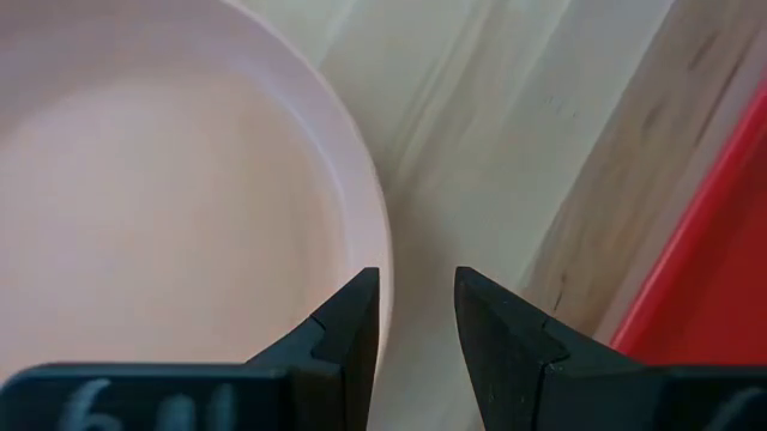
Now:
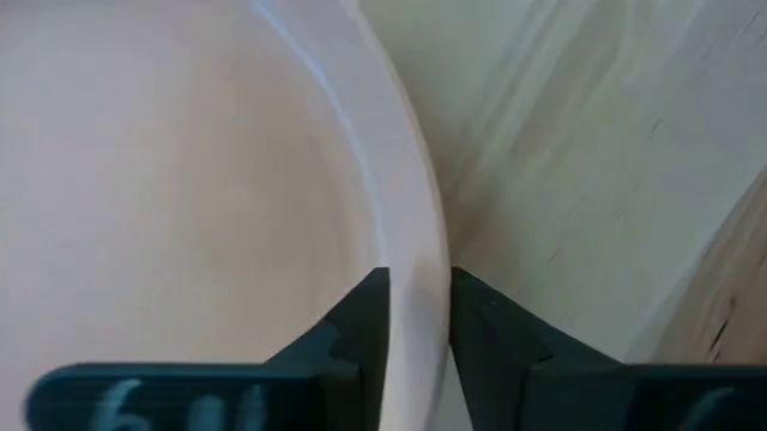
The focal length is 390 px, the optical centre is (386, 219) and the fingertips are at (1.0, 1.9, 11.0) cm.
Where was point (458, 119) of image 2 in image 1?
[383, 141]
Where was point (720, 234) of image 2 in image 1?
[555, 223]
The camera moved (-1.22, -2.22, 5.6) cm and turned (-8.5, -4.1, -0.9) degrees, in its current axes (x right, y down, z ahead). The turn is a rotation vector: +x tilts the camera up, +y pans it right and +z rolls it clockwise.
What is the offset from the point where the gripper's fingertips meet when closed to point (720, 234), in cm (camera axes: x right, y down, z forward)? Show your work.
Same point in image 1: (555, 223)
Lens distortion: small
With the camera's turn undone = (555, 223) rotated by (8.5, 4.1, 0.9) degrees = (591, 167)
Disparity in x = 591 - 720 = -129 px
Pixels from centre = 591 - 386 = 205 px
Depth = (focal length * move right - pixels from centre * move ahead) / disparity = (390 * (-1.22) - 205 * 5.6) / (-129) = (-475.8 - 1148) / (-129) = -1623.8 / (-129) = 12.6 cm
Right of the camera ~ 11.0 cm
Down from the camera ~ 0.5 cm
Offset = (right, down, depth) - fingertips = (11.0, 0.5, 12.6) - (1.0, 1.9, 11.0) = (10.0, -1.4, 1.6) cm
If I closed now, would that point be between the fingertips? no
